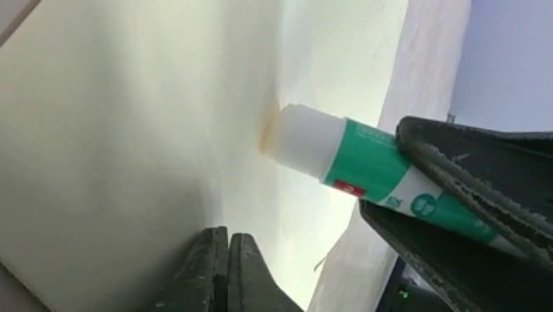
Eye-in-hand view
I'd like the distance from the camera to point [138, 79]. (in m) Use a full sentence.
Point [138, 79] has a depth from the camera of 0.105 m.
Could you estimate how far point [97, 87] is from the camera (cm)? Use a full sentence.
The camera sees point [97, 87] at a depth of 9.4 cm.
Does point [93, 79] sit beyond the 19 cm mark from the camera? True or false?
False
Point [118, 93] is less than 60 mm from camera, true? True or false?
False
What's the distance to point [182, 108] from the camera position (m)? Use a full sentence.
From the viewpoint of this photo, point [182, 108] is 0.122 m away.
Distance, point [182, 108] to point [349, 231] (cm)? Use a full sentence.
The Euclidean distance from point [182, 108] to point [349, 231] measures 23.3 cm.
